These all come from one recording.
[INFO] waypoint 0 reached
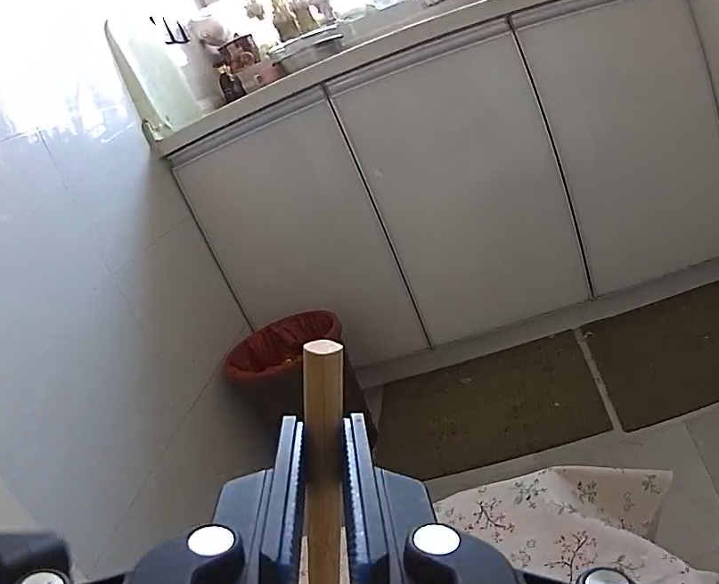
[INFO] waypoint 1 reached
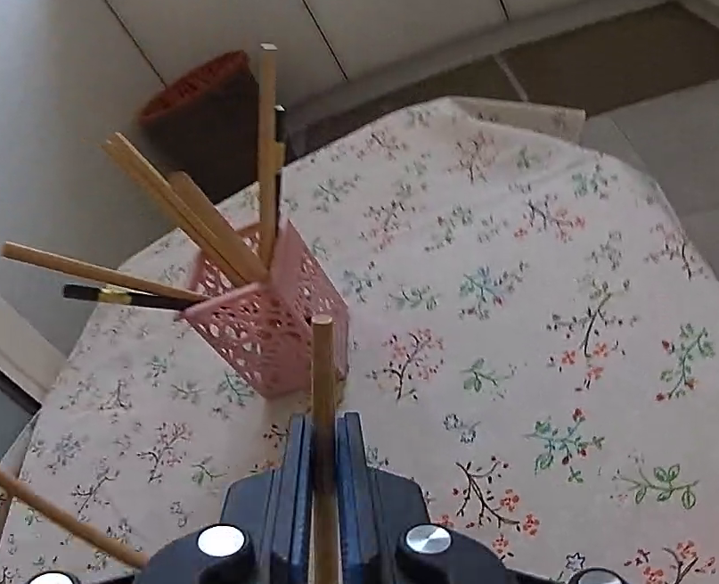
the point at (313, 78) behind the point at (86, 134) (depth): 31.0 centimeters
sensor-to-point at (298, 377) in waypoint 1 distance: 37.3 centimeters
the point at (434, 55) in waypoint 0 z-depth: 100.9 centimeters
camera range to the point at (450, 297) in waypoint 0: 123.5 centimeters
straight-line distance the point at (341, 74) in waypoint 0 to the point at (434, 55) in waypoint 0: 19.0 centimeters
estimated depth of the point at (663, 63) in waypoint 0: 93.6 centimeters
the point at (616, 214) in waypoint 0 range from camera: 109.5 centimeters
